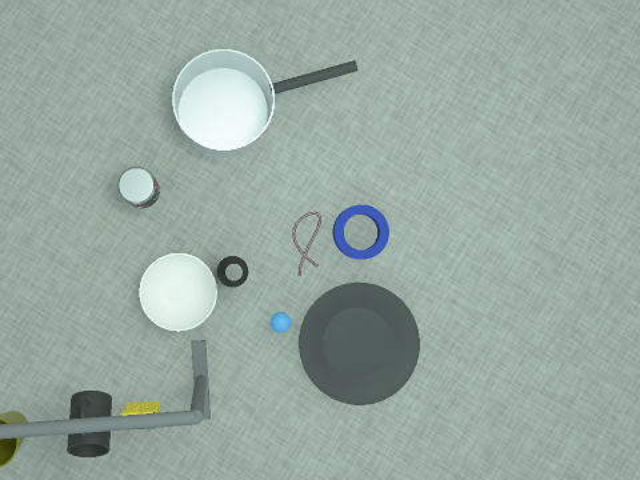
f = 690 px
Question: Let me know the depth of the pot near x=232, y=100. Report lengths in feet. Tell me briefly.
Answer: It's roughly 5 feet from the lens.

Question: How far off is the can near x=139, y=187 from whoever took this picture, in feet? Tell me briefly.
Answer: About 4 feet from the camera.

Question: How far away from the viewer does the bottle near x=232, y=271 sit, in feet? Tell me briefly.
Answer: Roughly 4 feet.

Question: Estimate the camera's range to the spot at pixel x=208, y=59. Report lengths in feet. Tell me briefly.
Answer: That's 4 feet.

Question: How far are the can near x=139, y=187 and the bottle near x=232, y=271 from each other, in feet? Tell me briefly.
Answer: Straight line: 1 foot.

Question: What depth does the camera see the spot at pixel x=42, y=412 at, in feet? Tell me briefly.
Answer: It's about 4 feet away.

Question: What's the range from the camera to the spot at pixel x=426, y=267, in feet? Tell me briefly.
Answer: Its depth is about 5 feet.

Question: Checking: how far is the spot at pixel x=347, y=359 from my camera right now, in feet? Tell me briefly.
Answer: Looks like 5 feet.

